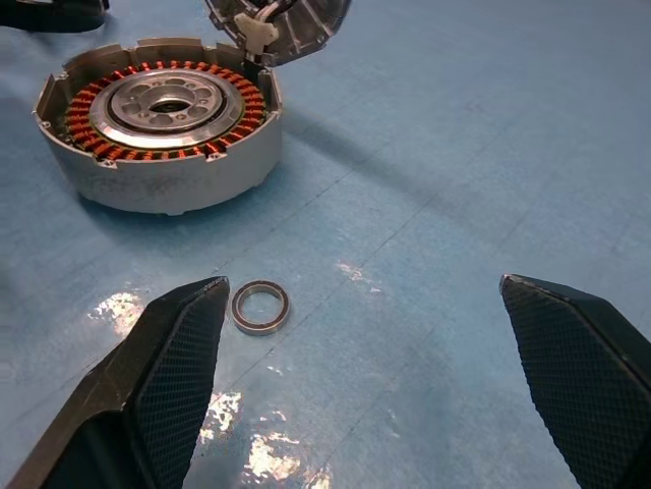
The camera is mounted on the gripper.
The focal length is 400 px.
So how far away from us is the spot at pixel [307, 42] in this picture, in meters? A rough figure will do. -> The spot at pixel [307, 42] sits about 0.17 m away.
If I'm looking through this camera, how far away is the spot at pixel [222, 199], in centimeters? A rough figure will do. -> The spot at pixel [222, 199] sits about 16 cm away.
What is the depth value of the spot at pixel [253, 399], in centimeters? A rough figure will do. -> Somewhere near 13 cm.
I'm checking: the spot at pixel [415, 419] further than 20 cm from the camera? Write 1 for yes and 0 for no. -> 0
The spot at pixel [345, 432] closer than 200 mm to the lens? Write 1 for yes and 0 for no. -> 1
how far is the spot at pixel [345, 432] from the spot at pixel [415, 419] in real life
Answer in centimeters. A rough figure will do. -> About 2 cm.
